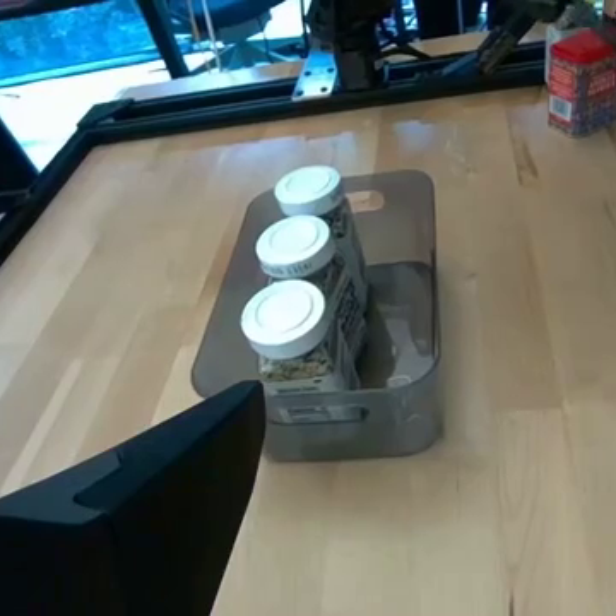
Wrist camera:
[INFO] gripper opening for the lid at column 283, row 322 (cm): 4
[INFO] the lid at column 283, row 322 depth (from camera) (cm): 28
